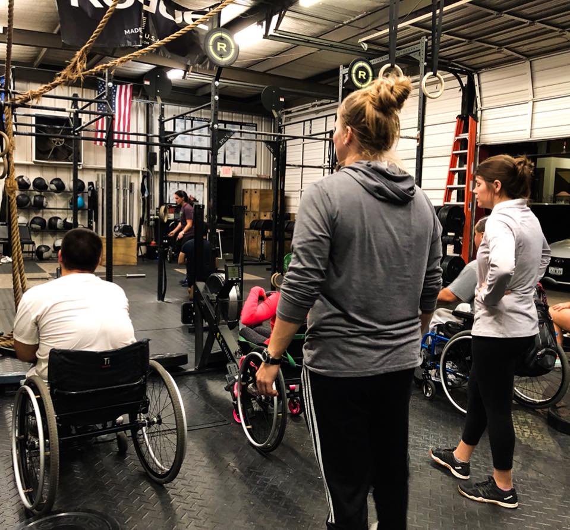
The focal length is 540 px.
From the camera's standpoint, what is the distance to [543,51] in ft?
25.7

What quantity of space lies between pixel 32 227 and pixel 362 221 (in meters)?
10.9

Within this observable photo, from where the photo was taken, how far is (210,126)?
526cm

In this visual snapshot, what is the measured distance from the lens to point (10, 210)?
7.42ft

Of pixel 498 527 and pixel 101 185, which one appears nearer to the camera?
pixel 498 527

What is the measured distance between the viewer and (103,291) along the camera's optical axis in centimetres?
219

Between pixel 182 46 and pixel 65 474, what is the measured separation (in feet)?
15.7

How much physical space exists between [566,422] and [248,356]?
183cm

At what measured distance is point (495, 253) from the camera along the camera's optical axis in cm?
201

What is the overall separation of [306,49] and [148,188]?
3683mm

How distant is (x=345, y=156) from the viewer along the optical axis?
1.37 metres

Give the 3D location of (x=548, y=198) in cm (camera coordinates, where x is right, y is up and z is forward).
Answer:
(462, 117, 941)

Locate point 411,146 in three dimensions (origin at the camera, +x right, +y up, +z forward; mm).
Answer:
(2322, 2170, 9859)

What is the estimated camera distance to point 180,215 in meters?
7.79

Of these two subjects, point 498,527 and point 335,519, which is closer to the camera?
point 335,519

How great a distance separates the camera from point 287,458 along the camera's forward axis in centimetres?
260

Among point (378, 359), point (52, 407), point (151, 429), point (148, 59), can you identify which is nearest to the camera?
point (378, 359)

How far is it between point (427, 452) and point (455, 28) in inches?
244

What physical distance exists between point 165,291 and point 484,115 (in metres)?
5.89

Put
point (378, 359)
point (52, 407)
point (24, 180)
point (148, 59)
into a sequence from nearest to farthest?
point (378, 359), point (52, 407), point (148, 59), point (24, 180)

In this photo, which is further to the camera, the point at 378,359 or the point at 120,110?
the point at 120,110

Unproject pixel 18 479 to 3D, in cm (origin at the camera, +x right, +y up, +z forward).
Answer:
(-105, -84, 211)

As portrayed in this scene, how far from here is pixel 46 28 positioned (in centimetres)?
845
